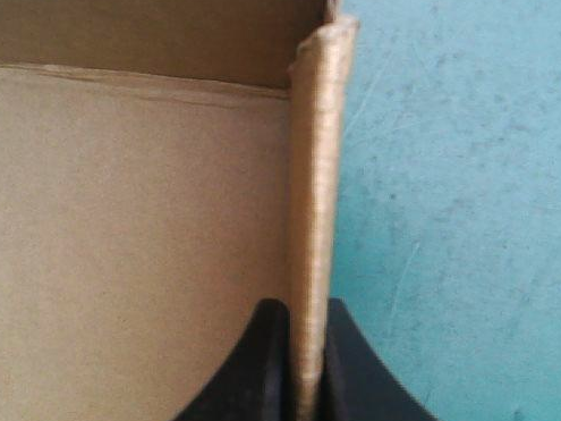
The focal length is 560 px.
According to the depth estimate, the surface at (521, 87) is 0.172 m from the camera.
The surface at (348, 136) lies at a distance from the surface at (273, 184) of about 0.029 m.
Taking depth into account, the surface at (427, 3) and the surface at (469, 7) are 0.013 m apart.
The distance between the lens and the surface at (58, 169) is 0.168 m.
